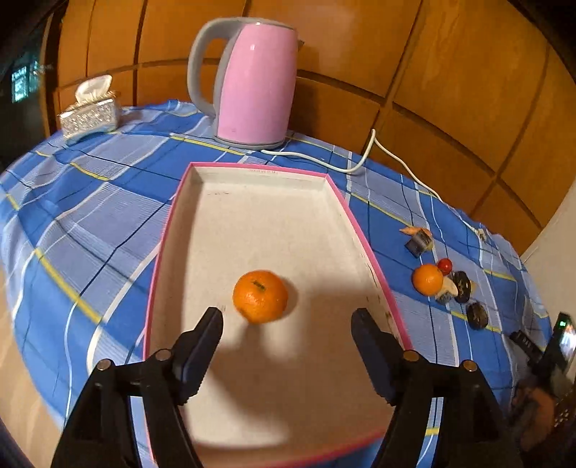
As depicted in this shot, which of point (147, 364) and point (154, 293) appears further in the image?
point (154, 293)

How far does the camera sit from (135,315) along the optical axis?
5.57 inches

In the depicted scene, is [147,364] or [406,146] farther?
[406,146]

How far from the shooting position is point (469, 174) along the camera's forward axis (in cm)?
41.6

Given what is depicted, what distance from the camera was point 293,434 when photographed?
0.369 feet

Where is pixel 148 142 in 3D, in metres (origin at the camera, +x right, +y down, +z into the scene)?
(-0.267, -0.209, 0.329)

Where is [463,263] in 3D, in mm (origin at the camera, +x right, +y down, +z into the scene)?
(329, 23, 314)

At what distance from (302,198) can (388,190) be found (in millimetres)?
212

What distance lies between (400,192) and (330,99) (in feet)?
0.88

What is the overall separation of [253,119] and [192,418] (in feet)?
1.28

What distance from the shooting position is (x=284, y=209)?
266mm

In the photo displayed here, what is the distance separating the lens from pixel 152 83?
451mm

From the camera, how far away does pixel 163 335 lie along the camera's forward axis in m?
0.13

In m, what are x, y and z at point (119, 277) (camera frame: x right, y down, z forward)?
(-0.150, 0.024, 0.157)

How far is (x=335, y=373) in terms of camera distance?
0.15m

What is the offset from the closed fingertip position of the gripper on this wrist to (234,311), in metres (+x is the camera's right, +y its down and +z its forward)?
(-0.040, 0.013, 0.037)

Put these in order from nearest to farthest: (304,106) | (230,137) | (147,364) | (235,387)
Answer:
(147,364), (235,387), (230,137), (304,106)

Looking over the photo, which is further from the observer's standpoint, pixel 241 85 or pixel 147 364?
pixel 241 85

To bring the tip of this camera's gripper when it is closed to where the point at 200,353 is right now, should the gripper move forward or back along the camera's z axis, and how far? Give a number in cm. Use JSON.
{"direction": "back", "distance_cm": 5.3}

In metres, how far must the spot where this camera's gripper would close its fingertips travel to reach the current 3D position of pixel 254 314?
0.03

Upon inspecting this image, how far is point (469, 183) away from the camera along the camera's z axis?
43.2 cm

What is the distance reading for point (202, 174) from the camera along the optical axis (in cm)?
25.8

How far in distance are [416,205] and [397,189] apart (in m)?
0.05

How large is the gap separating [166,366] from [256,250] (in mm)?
156

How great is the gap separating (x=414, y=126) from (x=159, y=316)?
1.931ft

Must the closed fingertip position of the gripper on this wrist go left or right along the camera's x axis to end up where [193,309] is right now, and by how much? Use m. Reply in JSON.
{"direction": "left", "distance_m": 0.072}

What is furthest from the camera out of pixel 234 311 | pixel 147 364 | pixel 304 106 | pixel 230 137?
pixel 304 106
